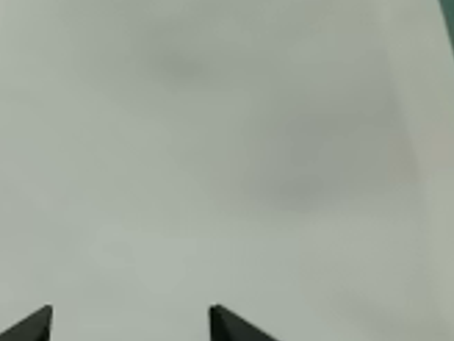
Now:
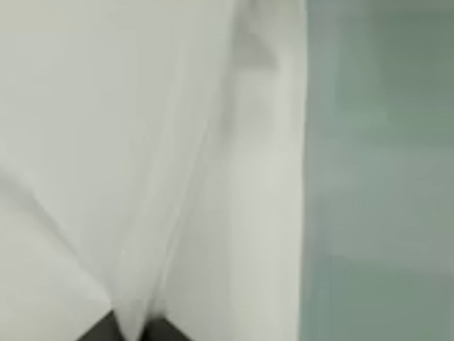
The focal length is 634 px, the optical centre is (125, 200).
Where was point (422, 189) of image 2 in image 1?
out of view
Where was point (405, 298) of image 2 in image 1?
out of view
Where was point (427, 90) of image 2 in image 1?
out of view
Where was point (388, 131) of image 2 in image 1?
out of view
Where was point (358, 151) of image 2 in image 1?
out of view
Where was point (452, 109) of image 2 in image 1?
out of view
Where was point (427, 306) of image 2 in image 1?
out of view
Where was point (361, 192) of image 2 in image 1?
out of view
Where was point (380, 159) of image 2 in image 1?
out of view
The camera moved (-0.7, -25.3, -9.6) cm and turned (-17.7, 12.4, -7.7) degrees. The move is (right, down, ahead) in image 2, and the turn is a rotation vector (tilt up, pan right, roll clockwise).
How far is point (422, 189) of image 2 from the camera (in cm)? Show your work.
Same point in image 1: out of view, so can't triangulate
Depth: about 19.6 cm
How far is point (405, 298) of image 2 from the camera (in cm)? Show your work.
Same point in image 1: out of view, so can't triangulate
Depth: about 21.1 cm
